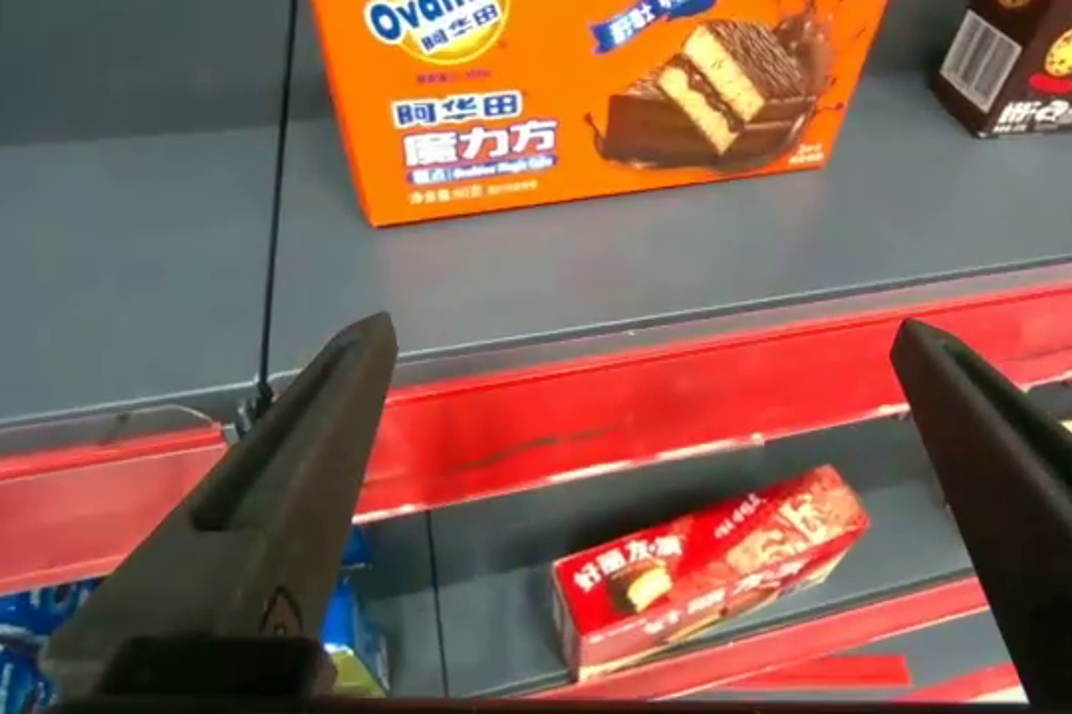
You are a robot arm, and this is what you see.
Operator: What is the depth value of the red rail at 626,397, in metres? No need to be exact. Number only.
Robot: 0.21
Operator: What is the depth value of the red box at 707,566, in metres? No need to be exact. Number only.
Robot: 0.47
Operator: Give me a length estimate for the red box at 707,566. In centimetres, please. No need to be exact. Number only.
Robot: 24
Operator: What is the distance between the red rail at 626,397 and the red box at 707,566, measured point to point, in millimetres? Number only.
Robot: 305
